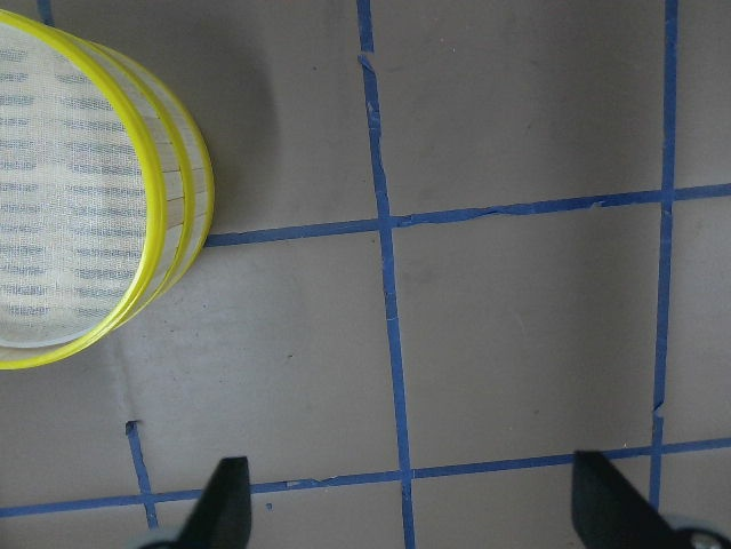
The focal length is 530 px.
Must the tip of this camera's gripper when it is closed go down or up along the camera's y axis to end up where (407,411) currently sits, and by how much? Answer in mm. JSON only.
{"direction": "down", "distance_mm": 67}

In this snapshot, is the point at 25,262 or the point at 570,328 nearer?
the point at 25,262

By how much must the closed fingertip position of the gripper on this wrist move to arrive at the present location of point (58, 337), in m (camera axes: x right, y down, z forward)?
(-0.219, -0.015, 0.196)

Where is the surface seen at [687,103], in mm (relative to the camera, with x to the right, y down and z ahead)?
(256, -137, 425)

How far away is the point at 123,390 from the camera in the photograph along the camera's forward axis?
18.76 inches

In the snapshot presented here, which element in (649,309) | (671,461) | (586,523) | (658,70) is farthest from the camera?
(671,461)

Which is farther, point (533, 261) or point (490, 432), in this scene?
point (490, 432)

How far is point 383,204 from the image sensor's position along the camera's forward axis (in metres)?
0.441

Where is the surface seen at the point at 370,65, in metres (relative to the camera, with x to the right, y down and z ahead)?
(0.002, -0.163, 0.415)

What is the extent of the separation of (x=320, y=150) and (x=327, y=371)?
0.192 metres

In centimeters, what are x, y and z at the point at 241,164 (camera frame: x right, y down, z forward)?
(-10.3, -9.0, 43.2)

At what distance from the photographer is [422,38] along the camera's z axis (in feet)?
1.348

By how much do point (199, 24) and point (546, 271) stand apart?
0.343 m

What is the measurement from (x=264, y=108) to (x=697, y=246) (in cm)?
38.0

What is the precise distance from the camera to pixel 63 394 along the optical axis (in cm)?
47.7

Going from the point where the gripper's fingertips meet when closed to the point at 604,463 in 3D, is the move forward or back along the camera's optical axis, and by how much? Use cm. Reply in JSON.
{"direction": "back", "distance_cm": 2.5}

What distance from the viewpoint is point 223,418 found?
1.588 ft

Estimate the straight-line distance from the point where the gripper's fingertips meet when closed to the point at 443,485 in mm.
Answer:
376

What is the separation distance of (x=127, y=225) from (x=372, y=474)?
311 millimetres

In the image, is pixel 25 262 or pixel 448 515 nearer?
pixel 25 262

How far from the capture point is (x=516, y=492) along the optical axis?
506 mm

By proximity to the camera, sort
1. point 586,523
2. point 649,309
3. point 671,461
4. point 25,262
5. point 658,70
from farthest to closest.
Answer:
point 671,461 → point 649,309 → point 658,70 → point 25,262 → point 586,523

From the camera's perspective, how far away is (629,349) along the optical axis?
0.473 metres

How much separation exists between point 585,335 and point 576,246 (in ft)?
0.268

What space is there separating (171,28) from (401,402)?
14.27 inches

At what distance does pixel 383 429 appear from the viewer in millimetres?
489

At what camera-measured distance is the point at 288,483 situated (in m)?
0.501
